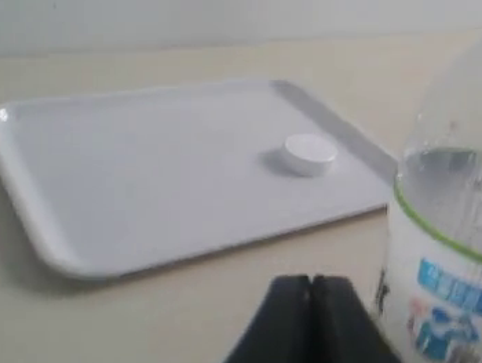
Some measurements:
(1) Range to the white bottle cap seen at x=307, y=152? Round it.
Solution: The depth is 51 centimetres.
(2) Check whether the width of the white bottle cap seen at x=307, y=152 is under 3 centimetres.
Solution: Nope.
